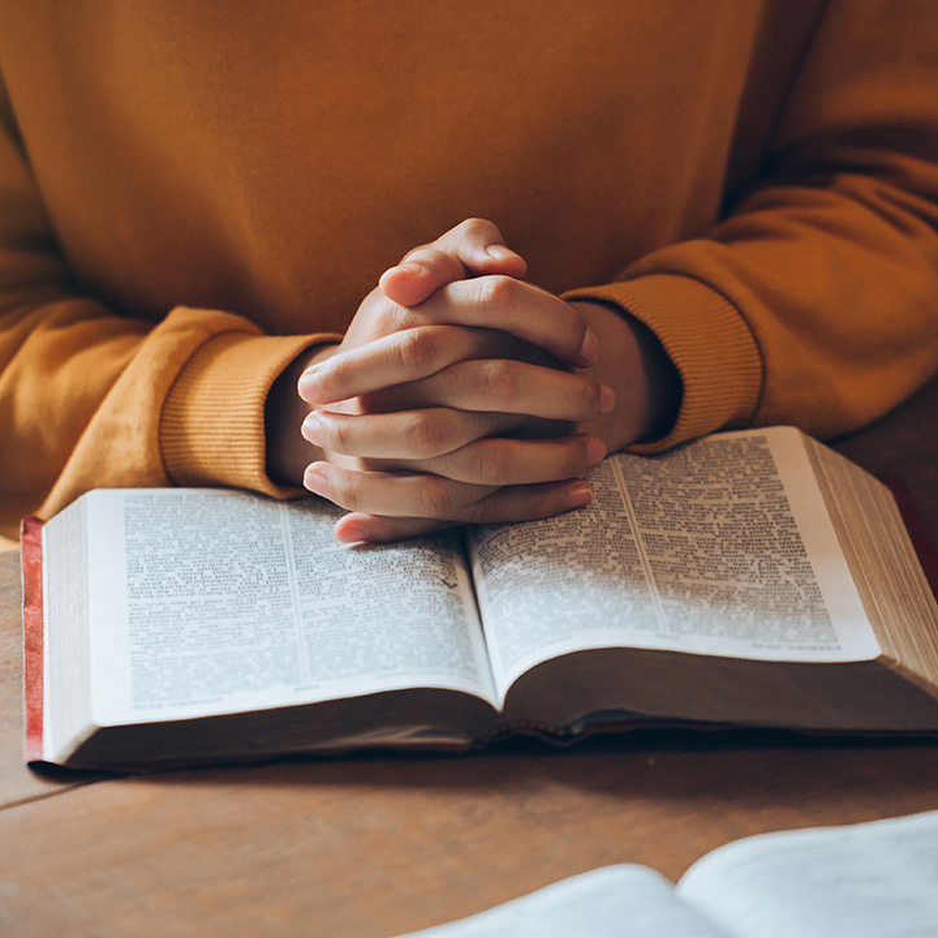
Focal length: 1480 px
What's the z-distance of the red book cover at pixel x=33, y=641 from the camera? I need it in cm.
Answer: The depth is 50 cm.
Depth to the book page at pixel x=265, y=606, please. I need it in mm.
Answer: 479 mm from the camera.
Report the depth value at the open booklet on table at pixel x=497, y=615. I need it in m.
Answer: 0.47 m or so.
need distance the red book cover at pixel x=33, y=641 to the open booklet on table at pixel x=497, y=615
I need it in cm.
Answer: My estimate is 16 cm.
